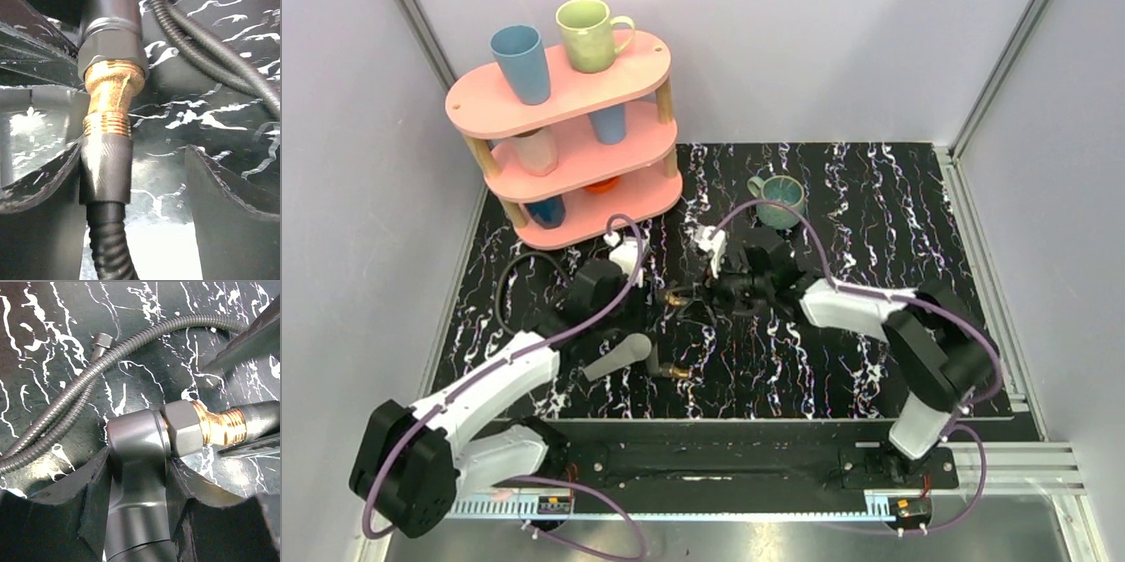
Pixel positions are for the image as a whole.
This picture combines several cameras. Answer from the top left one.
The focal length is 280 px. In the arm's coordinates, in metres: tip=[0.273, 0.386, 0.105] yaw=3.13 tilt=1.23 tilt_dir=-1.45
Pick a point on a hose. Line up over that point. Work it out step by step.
Hose: at (105, 167)
Where the gripper would land: (141, 149)
Gap right in the image ≈ 0.002 m
Gap up in the image ≈ -0.016 m
Image right, in the arm's axes = (cos(yaw), sin(yaw)) = (cos(3.13), sin(3.13)) = (-1.000, 0.012)
Image up, in the arm's axes = (-sin(yaw), cos(yaw)) = (-0.012, -1.000)
Move = gap right × image right + gap up × image up = 0.002 × (-1.000, 0.012) + (-0.016) × (-0.012, -1.000) = (-0.002, 0.016) m
Target = tip + move = (0.273, 0.386) + (-0.002, 0.016) = (0.271, 0.402) m
Length of the move = √((-0.002)² + 0.016²) = 0.016 m
Lined up already (within 0.02 m)? 0.016 < 0.02, so yes
